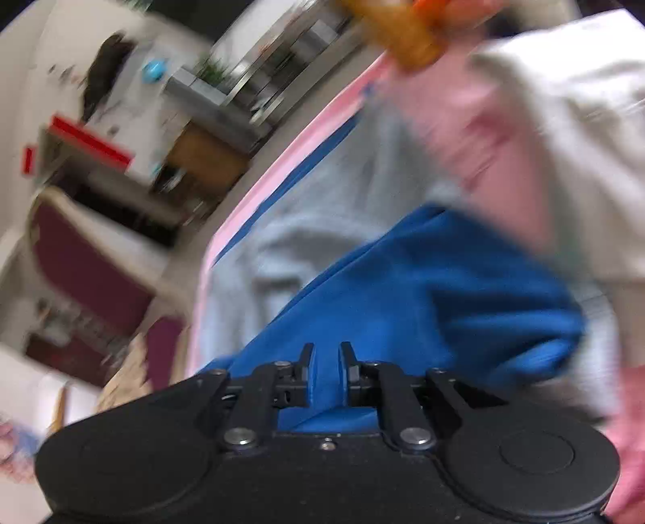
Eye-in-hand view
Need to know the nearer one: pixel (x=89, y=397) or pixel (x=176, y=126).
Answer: pixel (x=176, y=126)
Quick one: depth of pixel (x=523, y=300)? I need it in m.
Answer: 0.13 metres
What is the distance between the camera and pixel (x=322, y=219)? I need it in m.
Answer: 0.27 metres
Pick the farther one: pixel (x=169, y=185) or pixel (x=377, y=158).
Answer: pixel (x=169, y=185)
